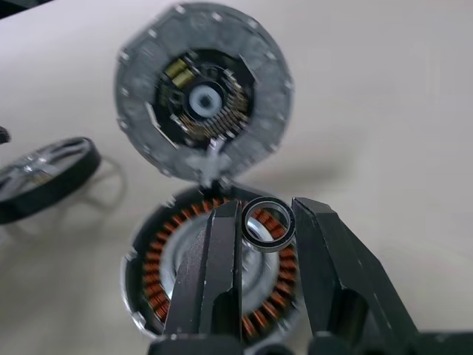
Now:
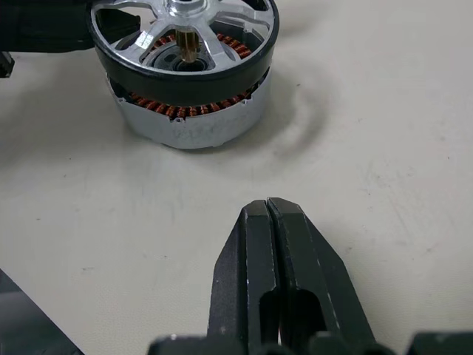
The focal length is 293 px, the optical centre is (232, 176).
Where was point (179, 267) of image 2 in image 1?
out of view
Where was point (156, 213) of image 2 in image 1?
out of view
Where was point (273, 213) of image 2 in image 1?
on the gripper
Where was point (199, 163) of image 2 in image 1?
out of view
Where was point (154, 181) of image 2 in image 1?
out of view
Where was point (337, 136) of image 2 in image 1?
hidden
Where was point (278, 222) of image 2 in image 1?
on the gripper
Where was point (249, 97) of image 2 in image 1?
[290, 318]
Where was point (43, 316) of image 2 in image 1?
out of view
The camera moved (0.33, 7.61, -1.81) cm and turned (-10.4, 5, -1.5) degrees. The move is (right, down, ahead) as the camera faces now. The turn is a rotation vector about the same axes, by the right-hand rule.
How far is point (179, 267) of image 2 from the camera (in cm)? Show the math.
Same point in image 1: out of view, so can't triangulate
Depth ≈ 13.1 cm
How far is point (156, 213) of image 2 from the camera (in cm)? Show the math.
Same point in image 1: out of view, so can't triangulate
Depth ≈ 14.6 cm
